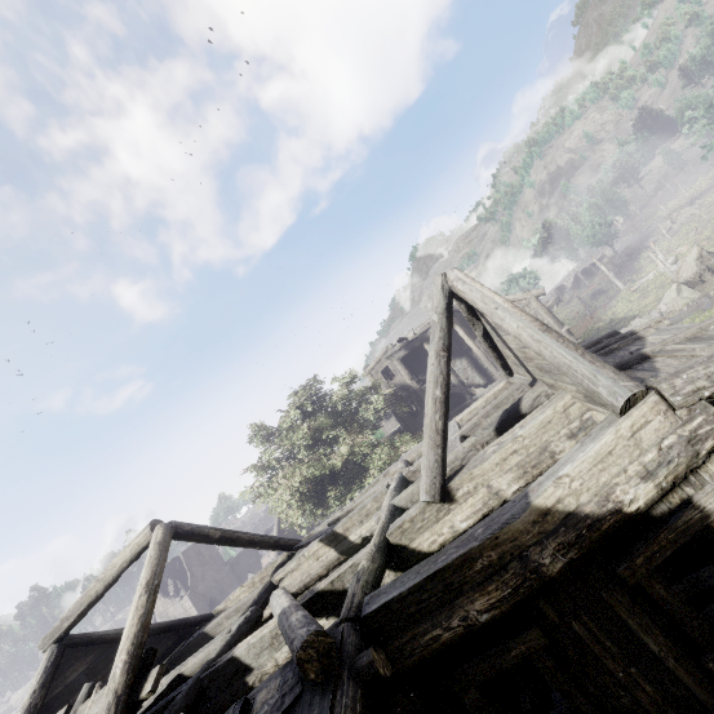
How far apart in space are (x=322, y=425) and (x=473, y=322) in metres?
13.1

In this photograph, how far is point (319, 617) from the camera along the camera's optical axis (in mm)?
7721

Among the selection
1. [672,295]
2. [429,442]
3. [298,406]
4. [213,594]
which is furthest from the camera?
[213,594]

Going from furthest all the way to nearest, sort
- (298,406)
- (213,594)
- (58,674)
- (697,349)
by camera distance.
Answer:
(213,594) → (298,406) → (58,674) → (697,349)

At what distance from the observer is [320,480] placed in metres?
21.1

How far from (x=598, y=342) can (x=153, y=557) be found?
38.7 ft

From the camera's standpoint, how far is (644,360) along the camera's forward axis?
6393 millimetres

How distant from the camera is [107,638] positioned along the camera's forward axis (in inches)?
490

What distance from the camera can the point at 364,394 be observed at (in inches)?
1027

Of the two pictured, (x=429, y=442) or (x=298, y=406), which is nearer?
(x=429, y=442)

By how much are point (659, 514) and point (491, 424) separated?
4518mm

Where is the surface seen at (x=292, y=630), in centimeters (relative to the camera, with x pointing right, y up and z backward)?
(-78, -334, -523)

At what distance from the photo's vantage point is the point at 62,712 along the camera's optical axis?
841cm

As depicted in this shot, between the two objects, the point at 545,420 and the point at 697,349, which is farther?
the point at 545,420

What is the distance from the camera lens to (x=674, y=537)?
4.25 m

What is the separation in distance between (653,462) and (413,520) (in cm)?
418

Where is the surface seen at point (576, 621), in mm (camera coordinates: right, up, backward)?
(2416, -2904, -4596)

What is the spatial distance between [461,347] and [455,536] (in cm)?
2221

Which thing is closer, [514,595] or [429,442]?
[514,595]

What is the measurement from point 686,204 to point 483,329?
65486 mm

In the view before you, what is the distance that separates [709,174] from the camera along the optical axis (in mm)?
60109

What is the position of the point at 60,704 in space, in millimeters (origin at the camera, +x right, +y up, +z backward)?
(-7249, -8478, -10708)

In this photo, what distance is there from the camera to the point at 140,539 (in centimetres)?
1051
